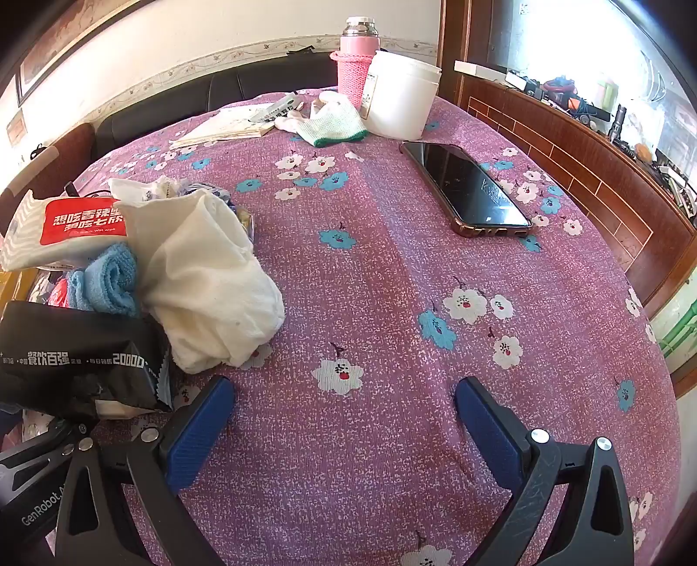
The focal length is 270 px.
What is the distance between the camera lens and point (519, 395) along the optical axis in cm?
10.6

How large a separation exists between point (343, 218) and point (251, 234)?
0.215ft

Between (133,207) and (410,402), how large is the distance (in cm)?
16.5

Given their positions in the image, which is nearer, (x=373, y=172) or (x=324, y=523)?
(x=324, y=523)

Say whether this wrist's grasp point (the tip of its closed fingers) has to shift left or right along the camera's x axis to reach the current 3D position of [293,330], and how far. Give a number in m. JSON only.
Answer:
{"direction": "left", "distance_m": 0.026}

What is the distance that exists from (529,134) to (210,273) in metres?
0.993

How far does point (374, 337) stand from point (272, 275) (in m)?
0.069

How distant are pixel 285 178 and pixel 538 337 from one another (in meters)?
0.233

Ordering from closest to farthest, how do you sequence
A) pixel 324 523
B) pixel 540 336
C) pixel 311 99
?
pixel 324 523
pixel 540 336
pixel 311 99

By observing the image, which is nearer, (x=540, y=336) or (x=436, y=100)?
(x=540, y=336)

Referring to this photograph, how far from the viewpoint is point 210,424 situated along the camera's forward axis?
0.083 metres

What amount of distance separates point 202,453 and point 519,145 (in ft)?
3.501

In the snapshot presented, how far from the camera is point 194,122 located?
0.413 metres

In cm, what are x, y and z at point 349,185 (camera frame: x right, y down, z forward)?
(0.4, -9.4, 20.4)

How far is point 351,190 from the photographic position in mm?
201

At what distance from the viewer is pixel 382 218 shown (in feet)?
0.574

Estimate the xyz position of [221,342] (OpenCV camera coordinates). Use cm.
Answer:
(-5.1, 1.7, 10.2)

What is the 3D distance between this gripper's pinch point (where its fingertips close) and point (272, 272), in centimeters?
7.2

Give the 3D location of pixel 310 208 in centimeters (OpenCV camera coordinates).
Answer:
(-2.5, -6.9, 19.0)

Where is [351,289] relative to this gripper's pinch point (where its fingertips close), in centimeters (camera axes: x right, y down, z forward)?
(0.3, -4.3, 1.5)

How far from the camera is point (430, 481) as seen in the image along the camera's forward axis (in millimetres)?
86

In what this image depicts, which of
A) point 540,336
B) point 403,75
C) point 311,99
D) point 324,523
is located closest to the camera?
point 324,523

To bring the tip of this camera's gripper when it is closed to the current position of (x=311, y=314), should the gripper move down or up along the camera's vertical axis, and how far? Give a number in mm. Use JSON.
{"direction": "up", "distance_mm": 30}

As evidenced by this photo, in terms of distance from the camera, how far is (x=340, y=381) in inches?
4.48

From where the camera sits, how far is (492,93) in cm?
70.1

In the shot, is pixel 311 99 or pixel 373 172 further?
pixel 311 99

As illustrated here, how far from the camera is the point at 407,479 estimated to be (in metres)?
0.087
